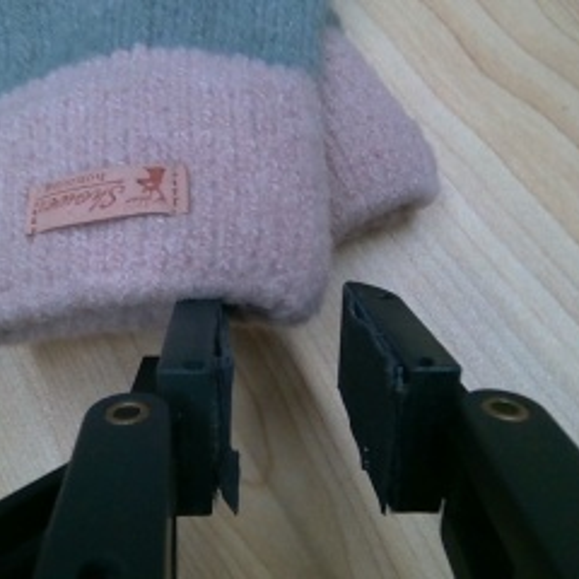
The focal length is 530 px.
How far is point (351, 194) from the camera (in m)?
0.126
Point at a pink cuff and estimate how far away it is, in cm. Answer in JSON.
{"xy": [138, 242], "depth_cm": 10.5}
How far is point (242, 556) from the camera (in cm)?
11.2
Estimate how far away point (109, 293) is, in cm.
10.4
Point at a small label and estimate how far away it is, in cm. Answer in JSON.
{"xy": [107, 201], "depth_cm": 10.7}
